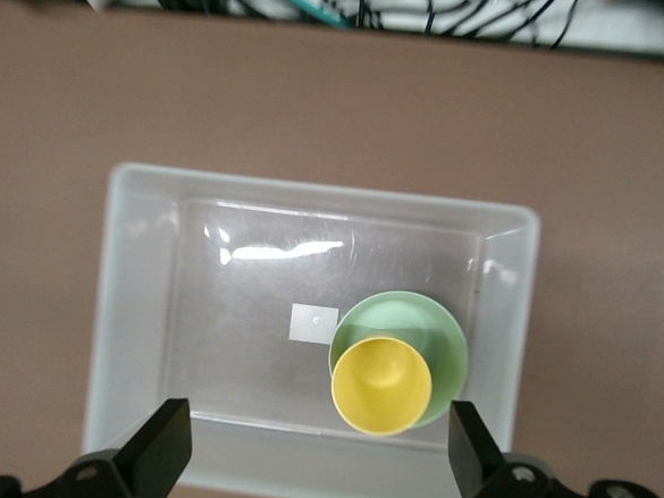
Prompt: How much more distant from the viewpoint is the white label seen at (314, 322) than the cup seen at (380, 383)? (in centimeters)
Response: 5.7 centimeters

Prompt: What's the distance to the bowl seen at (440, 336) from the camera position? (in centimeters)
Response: 39.9 centimeters

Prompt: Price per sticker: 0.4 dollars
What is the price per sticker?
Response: The price is 0.4 dollars per sticker.

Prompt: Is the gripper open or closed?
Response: The gripper is open, with its two black fingers spread wide apart.

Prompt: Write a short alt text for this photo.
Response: Two black gripper fingers reach over a translucent plastic bin holding a yellow cup and a green bowl.

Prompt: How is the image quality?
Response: Slightly soft and grainy, with some glare

